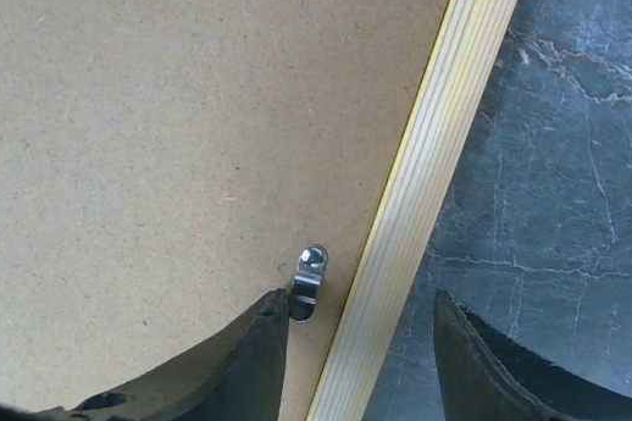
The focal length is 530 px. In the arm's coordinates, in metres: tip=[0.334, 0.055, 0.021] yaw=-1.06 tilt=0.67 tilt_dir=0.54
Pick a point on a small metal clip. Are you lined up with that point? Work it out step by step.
Small metal clip: at (311, 265)
Going straight down, the gripper lands at: (360, 300)
Gap right in the image: about -0.014 m
Gap up in the image: about 0.009 m
Image right, in the arm's axes = (cos(yaw), sin(yaw)) = (cos(-1.06), sin(-1.06)) = (0.489, -0.872)
Image up, in the arm's axes = (-sin(yaw), cos(yaw)) = (0.872, 0.489)
Move = gap right * image right + gap up * image up = -0.014 * (0.489, -0.872) + 0.009 * (0.872, 0.489) = (0.001, 0.017) m
Target = tip + move = (0.334, 0.055) + (0.001, 0.017) = (0.335, 0.072) m
Distance to move = sqrt(0.001^2 + 0.017^2) = 0.017 m
Lined up (within 0.02 m)? 0.017 < 0.02, so yes
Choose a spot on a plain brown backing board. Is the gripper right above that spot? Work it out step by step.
Plain brown backing board: at (132, 104)
Going straight down, the gripper lands at: (360, 300)
Gap right in the image: about -0.062 m
Gap up in the image: about 0.054 m
Image right, in the arm's axes = (cos(yaw), sin(yaw)) = (cos(-1.06), sin(-1.06)) = (0.489, -0.872)
Image up, in the arm's axes = (-sin(yaw), cos(yaw)) = (0.872, 0.489)
Move = gap right * image right + gap up * image up = -0.062 * (0.489, -0.872) + 0.054 * (0.872, 0.489) = (0.017, 0.080) m
Target = tip + move = (0.334, 0.055) + (0.017, 0.080) = (0.351, 0.135) m
Distance to move = sqrt(0.017^2 + 0.080^2) = 0.082 m
Lined up (within 0.02 m)? 0.082 >= 0.02, so no
